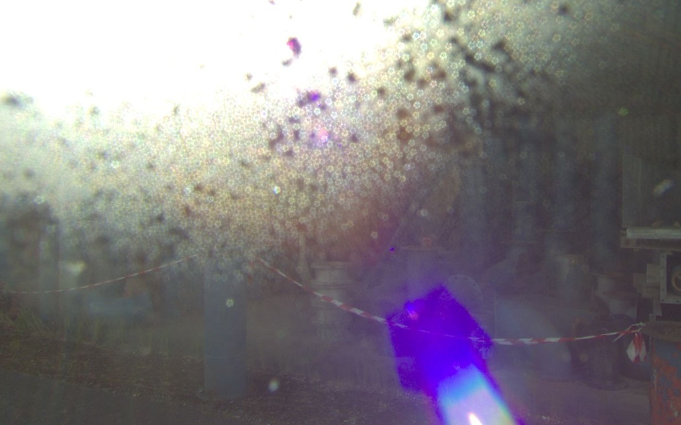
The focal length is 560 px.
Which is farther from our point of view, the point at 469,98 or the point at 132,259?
the point at 469,98

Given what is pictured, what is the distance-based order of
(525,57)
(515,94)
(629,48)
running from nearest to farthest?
(629,48), (525,57), (515,94)

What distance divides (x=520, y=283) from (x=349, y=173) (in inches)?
573

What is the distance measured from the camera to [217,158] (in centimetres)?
1655

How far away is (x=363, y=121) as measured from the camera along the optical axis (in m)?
20.1

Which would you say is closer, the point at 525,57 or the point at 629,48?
the point at 629,48

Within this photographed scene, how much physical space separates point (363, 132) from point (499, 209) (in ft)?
43.1

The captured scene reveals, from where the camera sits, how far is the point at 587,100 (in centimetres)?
1573

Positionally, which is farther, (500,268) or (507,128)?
(507,128)

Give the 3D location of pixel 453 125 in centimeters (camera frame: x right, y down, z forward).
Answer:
(382, -282, 1877)

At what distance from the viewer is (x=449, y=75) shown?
563 inches

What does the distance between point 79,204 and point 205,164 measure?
9.67m

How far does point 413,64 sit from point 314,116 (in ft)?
23.2

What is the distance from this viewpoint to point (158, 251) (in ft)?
24.6

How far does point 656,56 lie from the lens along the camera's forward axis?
12200 millimetres

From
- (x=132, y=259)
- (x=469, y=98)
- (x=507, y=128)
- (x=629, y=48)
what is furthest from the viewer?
(x=507, y=128)

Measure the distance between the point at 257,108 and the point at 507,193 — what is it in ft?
41.5

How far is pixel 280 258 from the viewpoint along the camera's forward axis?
8.47m

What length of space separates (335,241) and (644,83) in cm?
874

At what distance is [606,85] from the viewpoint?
14.0m

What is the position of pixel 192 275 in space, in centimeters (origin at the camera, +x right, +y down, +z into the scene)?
(-195, 80, 749)

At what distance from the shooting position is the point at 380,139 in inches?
790

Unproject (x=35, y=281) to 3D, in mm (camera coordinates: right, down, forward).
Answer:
(-3767, 814, 7111)
